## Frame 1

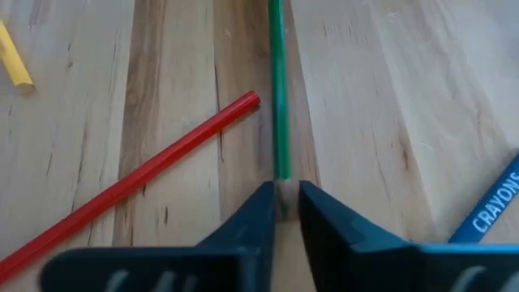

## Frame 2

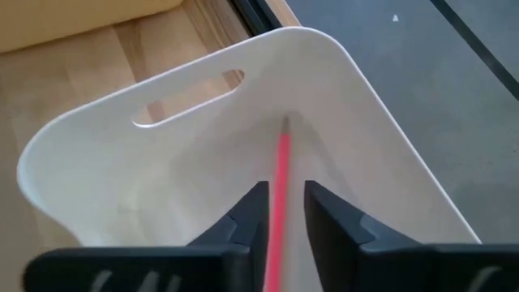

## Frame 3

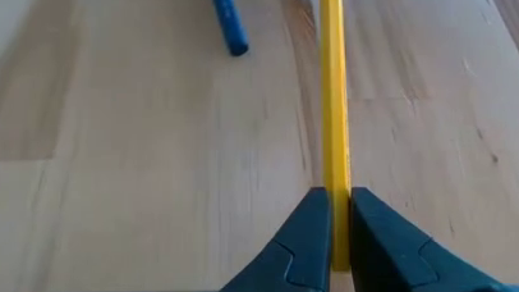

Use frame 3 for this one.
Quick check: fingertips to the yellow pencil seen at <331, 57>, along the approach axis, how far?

0.022 metres

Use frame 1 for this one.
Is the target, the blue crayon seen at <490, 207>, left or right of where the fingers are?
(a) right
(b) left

a

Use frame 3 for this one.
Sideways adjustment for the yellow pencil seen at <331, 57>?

left by 0.003 metres

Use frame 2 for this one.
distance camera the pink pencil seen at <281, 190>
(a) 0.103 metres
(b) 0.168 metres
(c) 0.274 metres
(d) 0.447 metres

b

